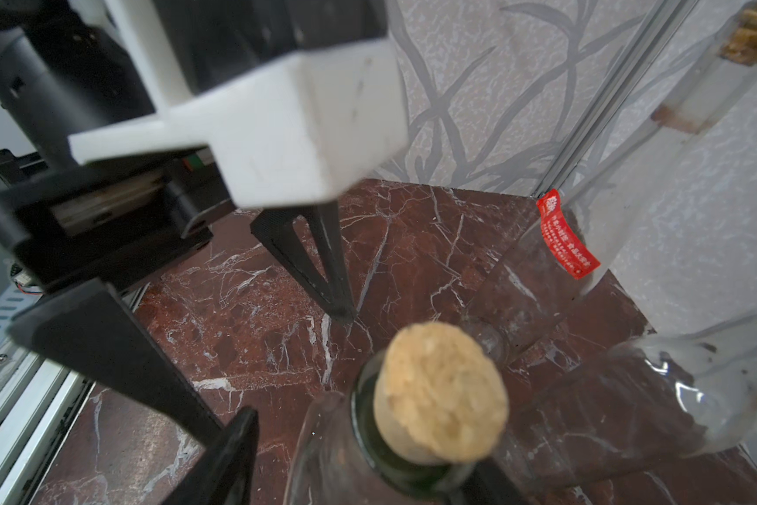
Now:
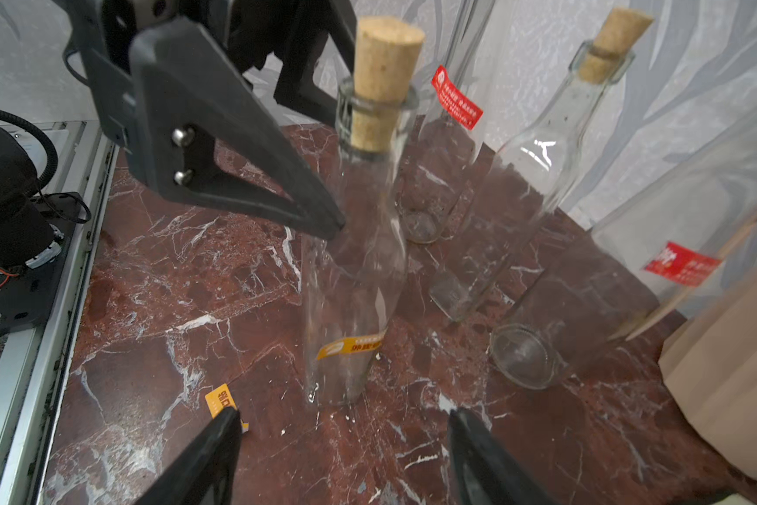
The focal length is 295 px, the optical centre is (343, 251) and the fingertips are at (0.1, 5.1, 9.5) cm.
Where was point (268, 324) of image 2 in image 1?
[279, 413]
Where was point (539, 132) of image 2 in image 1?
[688, 359]
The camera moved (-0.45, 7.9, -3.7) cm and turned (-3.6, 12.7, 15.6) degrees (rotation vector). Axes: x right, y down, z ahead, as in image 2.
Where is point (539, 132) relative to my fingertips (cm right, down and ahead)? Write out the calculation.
Match in image 1: (688, 359)
Lens distortion: small, but non-square pixels can throw off triangulation
Estimated depth ≈ 21.8 cm
Right of the camera ≈ 14.6 cm
Down from the camera ≈ -8.2 cm
Offset = (right, down, depth) - fingertips = (14.6, -8.2, 21.8) - (0.1, 5.1, 9.5) = (14.5, -13.3, 12.3) cm
Between the fingers? no
